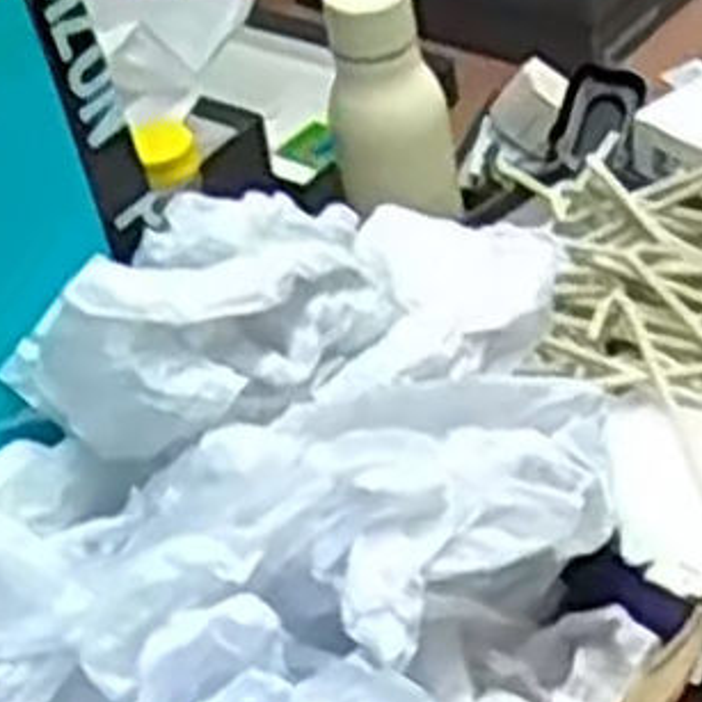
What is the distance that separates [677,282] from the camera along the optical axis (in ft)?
2.761

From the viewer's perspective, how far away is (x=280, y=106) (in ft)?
4.090

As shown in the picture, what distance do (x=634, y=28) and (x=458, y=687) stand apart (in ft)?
2.472

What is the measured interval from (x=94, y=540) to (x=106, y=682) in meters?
0.063

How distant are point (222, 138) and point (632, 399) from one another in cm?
38.1

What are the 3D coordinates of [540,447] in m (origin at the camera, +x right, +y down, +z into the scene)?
(0.074, 0.037, 0.661)

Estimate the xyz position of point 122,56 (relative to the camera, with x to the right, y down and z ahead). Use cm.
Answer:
(-14.1, -18.2, 104.2)

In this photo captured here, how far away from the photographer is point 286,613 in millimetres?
667

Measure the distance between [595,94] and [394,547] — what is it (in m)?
0.506

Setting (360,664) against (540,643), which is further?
(540,643)

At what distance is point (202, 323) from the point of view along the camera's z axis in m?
0.678

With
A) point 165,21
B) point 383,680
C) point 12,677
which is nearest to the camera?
point 383,680

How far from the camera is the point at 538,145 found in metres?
1.069

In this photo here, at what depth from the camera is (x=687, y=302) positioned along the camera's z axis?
834 mm

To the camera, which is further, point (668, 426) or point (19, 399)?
point (668, 426)

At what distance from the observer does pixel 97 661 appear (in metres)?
0.645

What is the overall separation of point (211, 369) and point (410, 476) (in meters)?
0.091

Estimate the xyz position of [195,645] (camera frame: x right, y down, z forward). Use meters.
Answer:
(-0.054, 0.103, 0.614)

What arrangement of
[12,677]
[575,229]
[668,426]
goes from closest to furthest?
[12,677] < [668,426] < [575,229]

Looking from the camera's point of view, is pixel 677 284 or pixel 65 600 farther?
pixel 677 284

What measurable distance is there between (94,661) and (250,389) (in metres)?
0.126

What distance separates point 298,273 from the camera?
69.3cm

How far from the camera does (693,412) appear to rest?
2.620 ft
